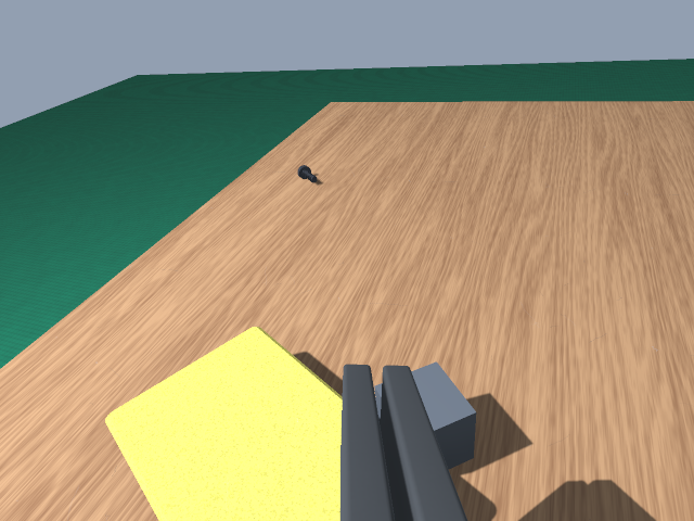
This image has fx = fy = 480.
Estimate depth: the sponge at (236, 437). Give it in centimetres. No need to be exact. Spell it out. seventeen centimetres
What's the distance to the bolt at (306, 174) from the camera position? Give it in centimetres. No need to be exact. Spell it out. forty centimetres
The cube at (444, 414): more than 22 centimetres from the lens or not? Answer yes or no. no
Of point (512, 193) and point (558, 466), which has the smaller depth? point (558, 466)
whether point (244, 431) is farther from the viewer than point (518, 315)
Answer yes or no. no
How far is the sponge at (236, 437) to the bolt at (306, 174)? Give it in centimetres. No need to be exact. Spell it out. twenty-seven centimetres
Depth comparison between point (505, 194) and point (532, 467): which is farther? point (505, 194)
